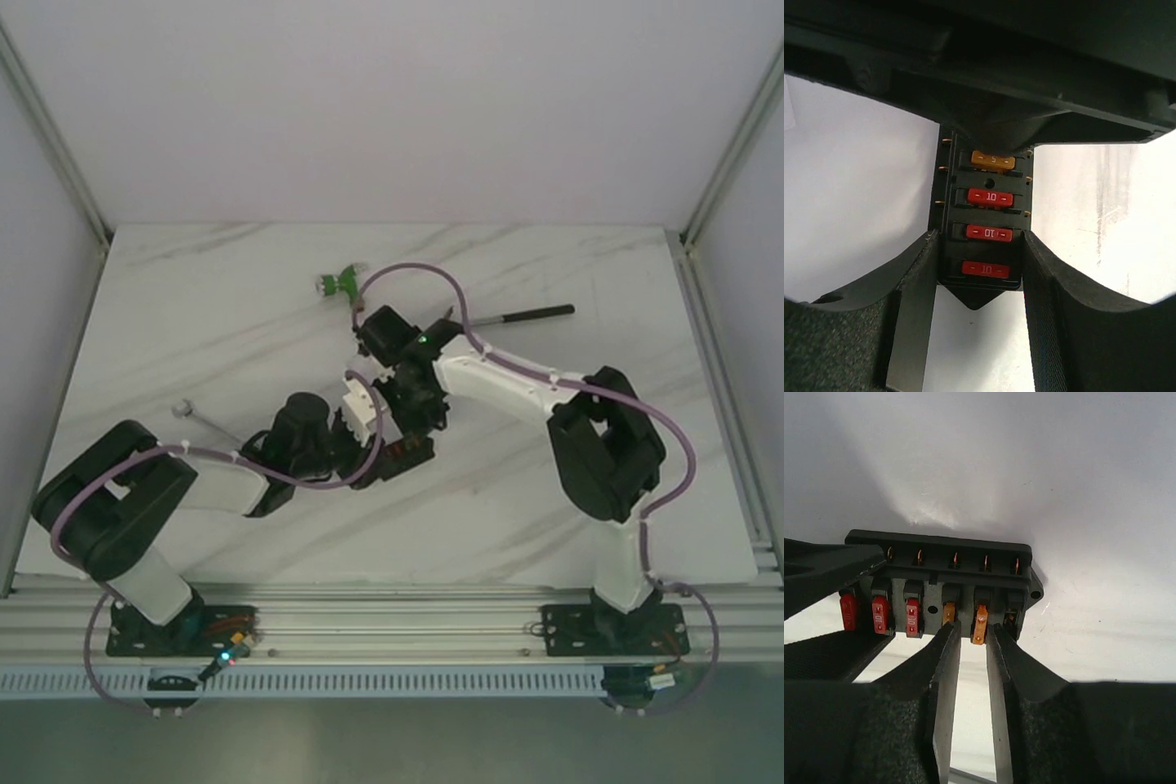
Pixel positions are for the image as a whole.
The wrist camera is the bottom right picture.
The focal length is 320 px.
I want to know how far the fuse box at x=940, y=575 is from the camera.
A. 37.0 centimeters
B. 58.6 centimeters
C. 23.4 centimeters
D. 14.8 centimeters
D.
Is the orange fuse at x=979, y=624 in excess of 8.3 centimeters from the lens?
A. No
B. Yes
B.
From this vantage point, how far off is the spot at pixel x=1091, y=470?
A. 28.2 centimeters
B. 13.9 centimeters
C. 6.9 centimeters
B.
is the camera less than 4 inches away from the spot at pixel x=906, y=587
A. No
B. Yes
A.
